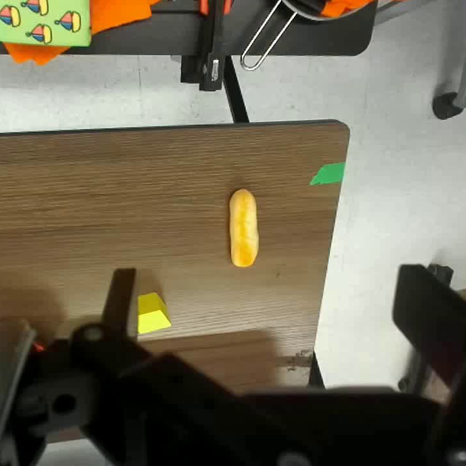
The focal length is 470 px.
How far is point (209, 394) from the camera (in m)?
0.087
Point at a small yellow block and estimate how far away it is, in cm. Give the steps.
Position in the image: (153, 318)
Endpoints: (145, 294), (155, 330)
Size in the image = √((155 − 145)² + (330 − 294)²) = 37 px
Actual size ≈ 4.6 cm
Distance from the camera = focal length × actual size ÷ size in the image = 470 × 4.6 ÷ 37 = 58.4 cm
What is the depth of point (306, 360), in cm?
70.8
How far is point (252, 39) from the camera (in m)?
0.515
